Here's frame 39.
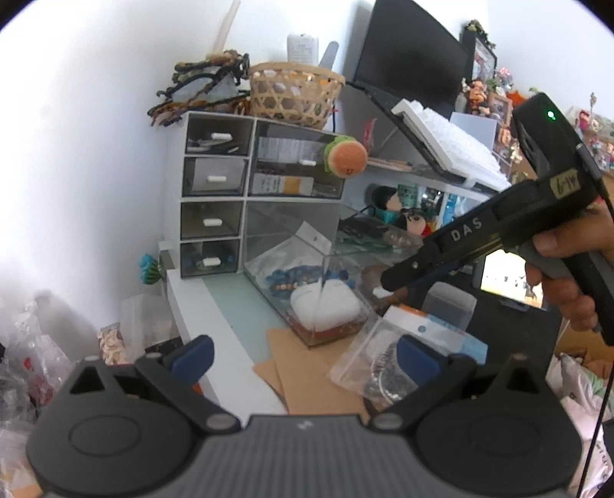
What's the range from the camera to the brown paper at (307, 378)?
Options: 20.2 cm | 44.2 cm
20.2 cm
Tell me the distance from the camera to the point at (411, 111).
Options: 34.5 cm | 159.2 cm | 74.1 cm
34.5 cm
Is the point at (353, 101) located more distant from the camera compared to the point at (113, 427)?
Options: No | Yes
Yes
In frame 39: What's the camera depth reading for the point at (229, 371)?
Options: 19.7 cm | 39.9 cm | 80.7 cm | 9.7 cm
19.7 cm
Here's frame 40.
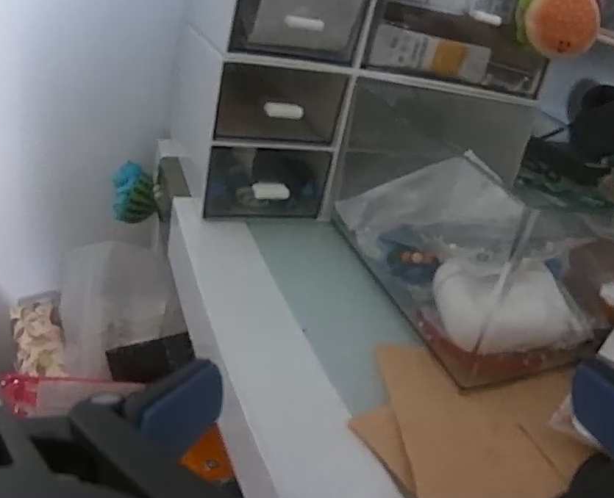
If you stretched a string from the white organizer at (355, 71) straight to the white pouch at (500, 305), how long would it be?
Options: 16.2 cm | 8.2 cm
16.2 cm
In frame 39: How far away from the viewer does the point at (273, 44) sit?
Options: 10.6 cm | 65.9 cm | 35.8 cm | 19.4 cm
35.8 cm
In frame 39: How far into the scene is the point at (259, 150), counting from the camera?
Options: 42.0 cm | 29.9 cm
29.9 cm
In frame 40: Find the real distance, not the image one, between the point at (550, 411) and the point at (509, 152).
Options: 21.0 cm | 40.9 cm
21.0 cm
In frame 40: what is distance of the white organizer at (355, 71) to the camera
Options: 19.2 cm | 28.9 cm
28.9 cm
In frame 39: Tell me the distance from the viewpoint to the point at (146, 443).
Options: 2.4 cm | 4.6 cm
4.6 cm
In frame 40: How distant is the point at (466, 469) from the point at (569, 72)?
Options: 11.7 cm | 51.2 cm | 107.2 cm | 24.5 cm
51.2 cm
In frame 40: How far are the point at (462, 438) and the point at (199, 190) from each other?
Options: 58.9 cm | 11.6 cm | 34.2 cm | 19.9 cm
19.9 cm
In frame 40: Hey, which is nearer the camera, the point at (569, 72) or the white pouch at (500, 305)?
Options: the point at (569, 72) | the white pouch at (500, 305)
the white pouch at (500, 305)
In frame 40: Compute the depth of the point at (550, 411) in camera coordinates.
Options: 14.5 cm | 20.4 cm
20.4 cm
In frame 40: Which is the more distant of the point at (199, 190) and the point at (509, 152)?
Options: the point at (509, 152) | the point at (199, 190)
the point at (509, 152)
